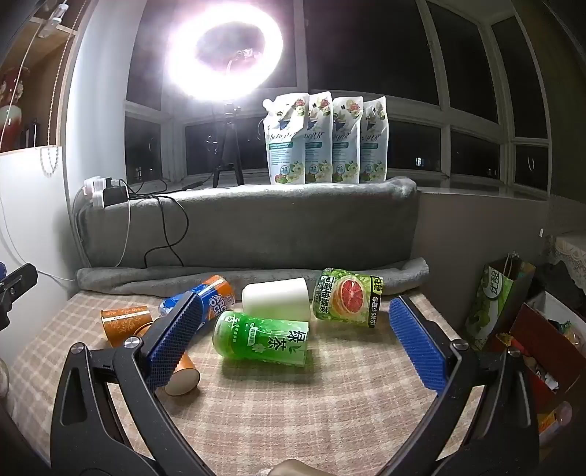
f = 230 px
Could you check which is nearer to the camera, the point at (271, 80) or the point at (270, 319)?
point at (270, 319)
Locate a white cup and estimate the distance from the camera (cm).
(277, 298), 30.6 cm
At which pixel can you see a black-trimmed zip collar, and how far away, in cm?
Black-trimmed zip collar not found
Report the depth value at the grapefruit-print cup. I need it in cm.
29.2
